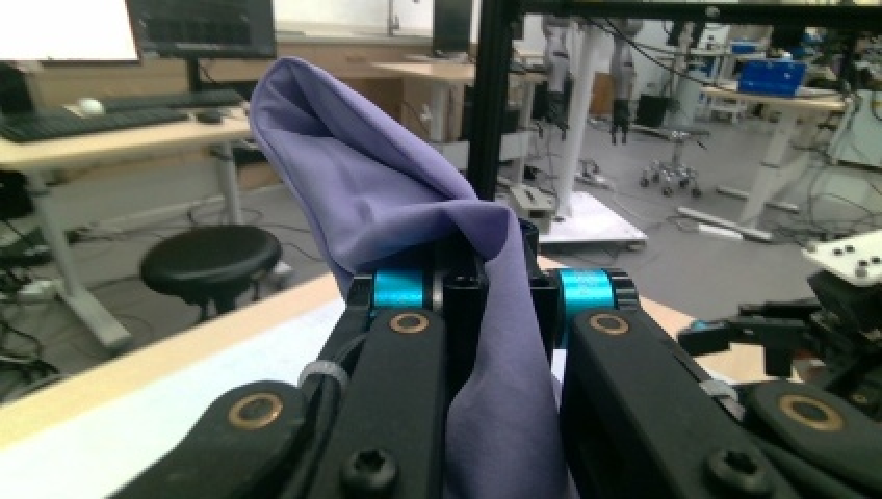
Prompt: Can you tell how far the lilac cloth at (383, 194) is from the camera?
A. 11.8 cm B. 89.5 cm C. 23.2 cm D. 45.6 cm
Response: A

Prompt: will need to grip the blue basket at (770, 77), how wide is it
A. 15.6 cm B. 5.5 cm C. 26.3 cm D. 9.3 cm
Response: A

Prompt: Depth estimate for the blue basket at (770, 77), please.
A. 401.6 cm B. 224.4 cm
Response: B

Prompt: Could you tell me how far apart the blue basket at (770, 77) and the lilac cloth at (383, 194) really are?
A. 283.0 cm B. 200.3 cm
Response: A

